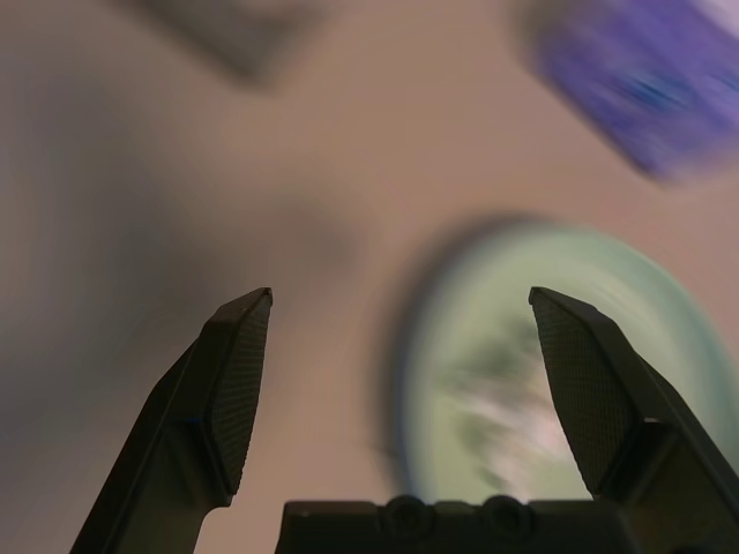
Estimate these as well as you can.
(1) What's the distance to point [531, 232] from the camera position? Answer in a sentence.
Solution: Seen from the camera, point [531, 232] lies at a depth of 253 millimeters.
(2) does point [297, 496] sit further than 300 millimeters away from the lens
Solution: No
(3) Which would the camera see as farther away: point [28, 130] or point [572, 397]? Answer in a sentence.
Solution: In terms of distance to the camera, between point [28, 130] and point [572, 397] the larger belongs to point [28, 130].
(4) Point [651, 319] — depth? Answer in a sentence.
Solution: From where the picture was taken, point [651, 319] is about 261 millimeters away.
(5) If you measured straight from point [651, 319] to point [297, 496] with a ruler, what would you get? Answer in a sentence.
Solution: The real-world distance between point [651, 319] and point [297, 496] is approximately 218 millimeters.
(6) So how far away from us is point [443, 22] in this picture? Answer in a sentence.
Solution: Point [443, 22] sits 269 millimeters from the camera.
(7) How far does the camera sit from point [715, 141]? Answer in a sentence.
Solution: Point [715, 141] is at a depth of 269 millimeters.
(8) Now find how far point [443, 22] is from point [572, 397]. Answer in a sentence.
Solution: Taking depth into account, point [572, 397] and point [443, 22] are 245 millimeters apart.
